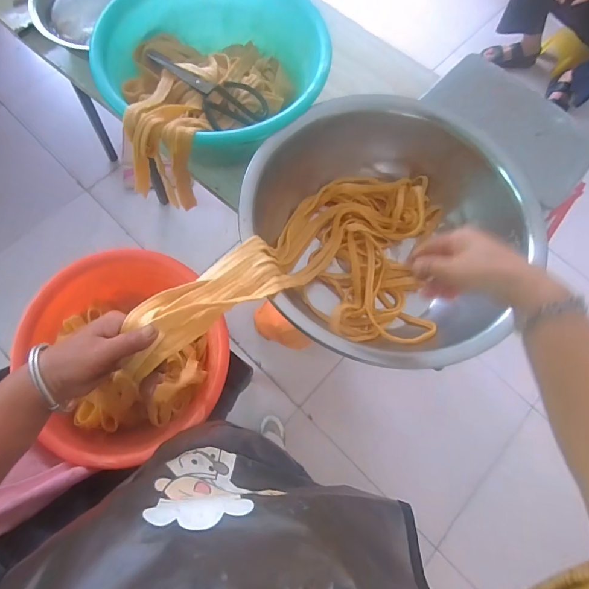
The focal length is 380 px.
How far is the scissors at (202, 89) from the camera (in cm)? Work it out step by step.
Edges: (148, 57), (267, 102)
True span across the view ≈ 22.9 cm
Apparent span = √((267 − 148)² + (102 − 57)²) = 127 px
Depth = focal length × true span ÷ apparent span = 380 × 22.9 ÷ 127 = 68.5 cm
